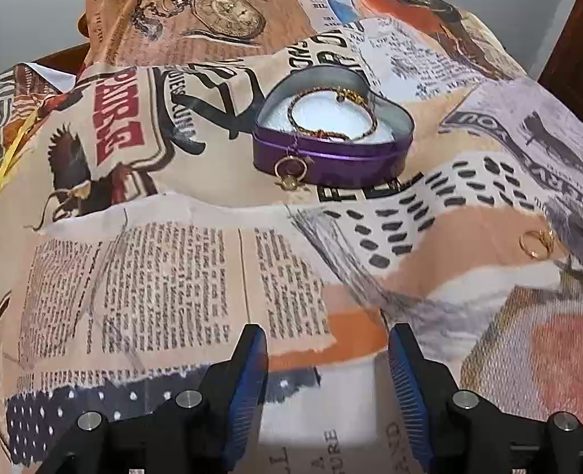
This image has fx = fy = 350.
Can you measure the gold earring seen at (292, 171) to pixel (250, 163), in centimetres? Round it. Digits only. 3
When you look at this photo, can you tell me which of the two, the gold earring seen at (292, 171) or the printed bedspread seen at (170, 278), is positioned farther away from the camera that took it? gold earring
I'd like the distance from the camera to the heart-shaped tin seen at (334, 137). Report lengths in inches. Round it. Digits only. 8
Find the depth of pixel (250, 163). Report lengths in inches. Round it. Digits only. 9
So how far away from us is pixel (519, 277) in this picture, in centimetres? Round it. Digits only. 13
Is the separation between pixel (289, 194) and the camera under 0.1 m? no
